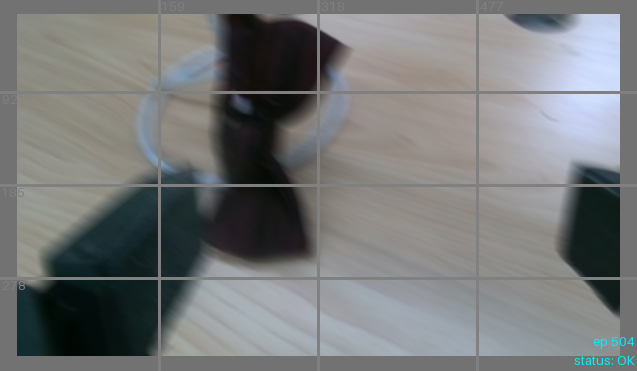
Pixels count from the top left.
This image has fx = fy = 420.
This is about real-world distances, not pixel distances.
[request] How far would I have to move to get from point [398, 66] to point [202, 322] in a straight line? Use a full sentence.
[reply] Point [398, 66] and point [202, 322] are 206 mm apart.
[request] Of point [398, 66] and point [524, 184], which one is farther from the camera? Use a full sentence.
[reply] Out of point [524, 184] and point [398, 66], the one further from the camera is point [398, 66].
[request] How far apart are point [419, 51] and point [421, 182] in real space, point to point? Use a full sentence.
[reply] A string stretched from point [419, 51] to point [421, 182] would measure 119 mm.
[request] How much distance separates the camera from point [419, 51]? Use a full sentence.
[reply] Point [419, 51] appears at a camera distance of 298 mm.
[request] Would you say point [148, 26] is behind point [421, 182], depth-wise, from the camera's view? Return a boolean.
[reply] True
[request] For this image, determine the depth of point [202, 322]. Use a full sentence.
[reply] By my estimate, point [202, 322] is 203 mm from the camera.
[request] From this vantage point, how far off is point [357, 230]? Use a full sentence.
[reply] The z-distance from the camera to point [357, 230] is 219 mm.
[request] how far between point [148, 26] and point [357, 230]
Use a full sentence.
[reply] The 3D distance between point [148, 26] and point [357, 230] comes to 279 mm.
